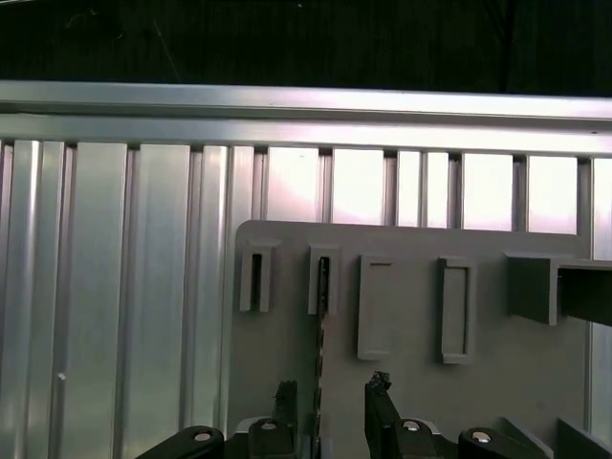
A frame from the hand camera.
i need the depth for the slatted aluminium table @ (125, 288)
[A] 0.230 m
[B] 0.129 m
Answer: [A] 0.230 m
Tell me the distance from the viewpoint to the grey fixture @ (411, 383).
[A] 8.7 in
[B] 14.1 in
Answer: [A] 8.7 in
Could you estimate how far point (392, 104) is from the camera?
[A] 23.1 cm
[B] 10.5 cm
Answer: [A] 23.1 cm
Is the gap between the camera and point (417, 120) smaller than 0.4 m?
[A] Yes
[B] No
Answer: [A] Yes
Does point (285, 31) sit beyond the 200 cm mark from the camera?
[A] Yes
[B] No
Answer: [B] No
